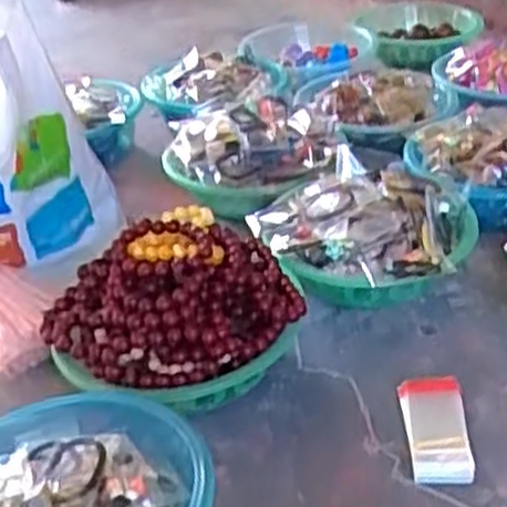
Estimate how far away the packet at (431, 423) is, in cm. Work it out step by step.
Endpoints: (426, 377), (447, 484)
Physical span ≈ 10.0 cm
Span in the image = √((447 - 426)² + (484 - 377)²) = 109 px
Focal length ≈ 850 px
Distance = focal length · physical span / span in the image = 850 · 10.0 / 109 = 78.0 cm
